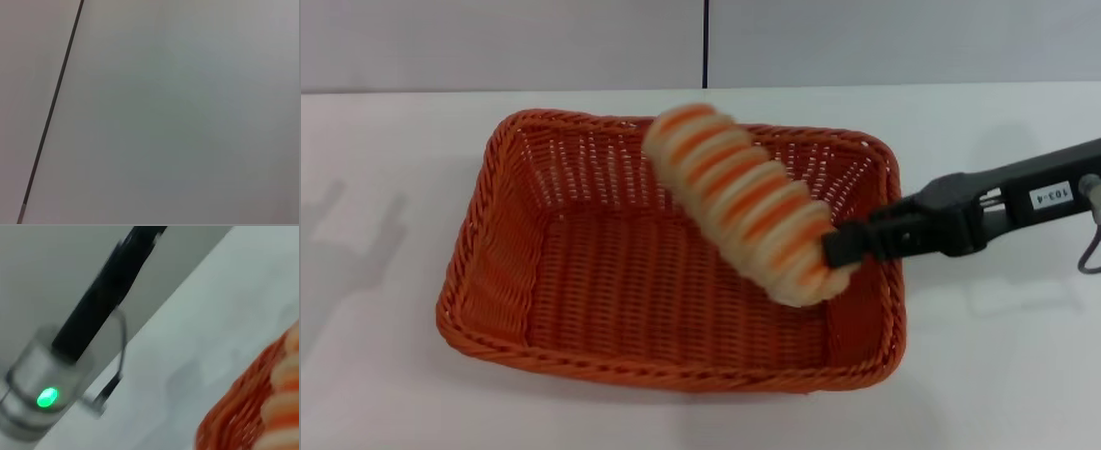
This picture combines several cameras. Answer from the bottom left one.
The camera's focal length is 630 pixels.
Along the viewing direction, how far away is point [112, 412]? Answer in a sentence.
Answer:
The distance from the camera to point [112, 412] is 74.8cm.
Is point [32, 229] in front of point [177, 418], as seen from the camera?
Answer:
No.
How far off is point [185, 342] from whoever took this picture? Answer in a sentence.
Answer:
The z-distance from the camera to point [185, 342] is 71.1cm.
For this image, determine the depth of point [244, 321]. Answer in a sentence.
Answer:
Relative to the camera, point [244, 321] sits at a depth of 64.4cm.
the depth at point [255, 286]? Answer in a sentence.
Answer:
Point [255, 286] has a depth from the camera of 66.5cm.
